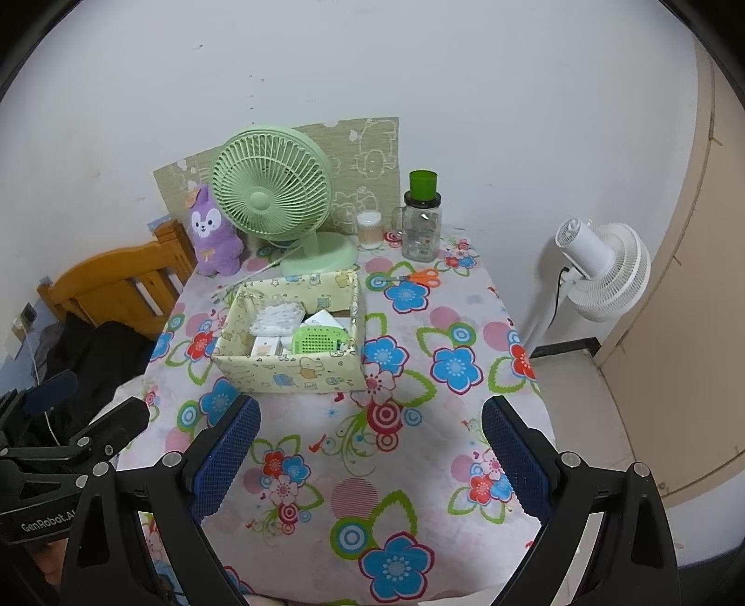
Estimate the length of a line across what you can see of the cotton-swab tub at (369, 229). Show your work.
Physical size ~ 8.5 cm
Edges: (368, 211), (372, 248)
Size in pixels = sqrt((372 - 368)**2 + (248 - 211)**2) = 37 px
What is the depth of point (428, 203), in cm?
49.5
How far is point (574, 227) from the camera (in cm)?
54.4
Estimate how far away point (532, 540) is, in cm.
23.2
